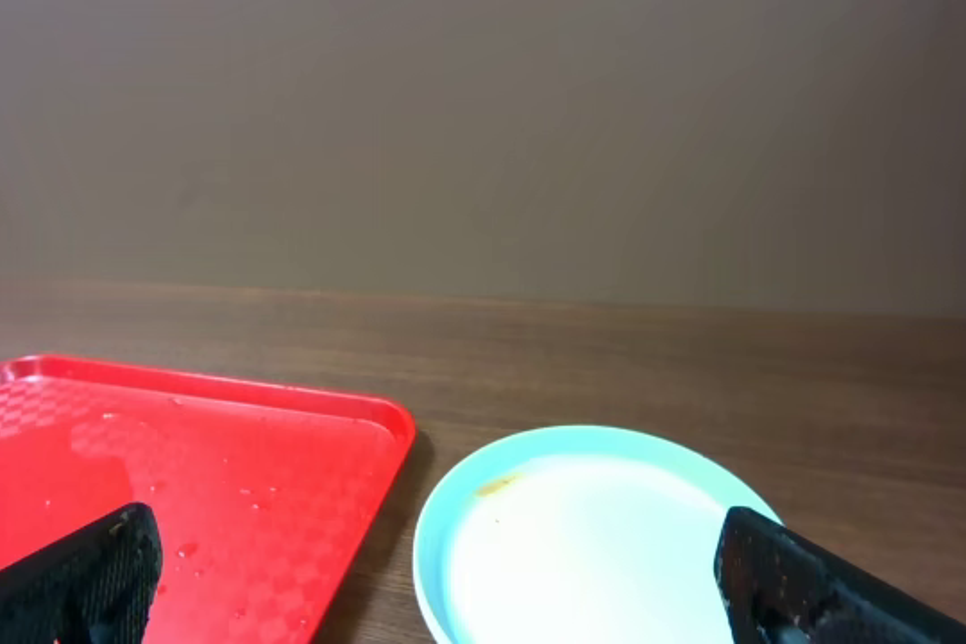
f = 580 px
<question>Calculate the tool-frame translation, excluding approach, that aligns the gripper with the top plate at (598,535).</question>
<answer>You'd move 8.8 cm right and 17.1 cm down.</answer>
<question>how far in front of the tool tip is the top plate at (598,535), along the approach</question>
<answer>Something like 17.1 cm.</answer>
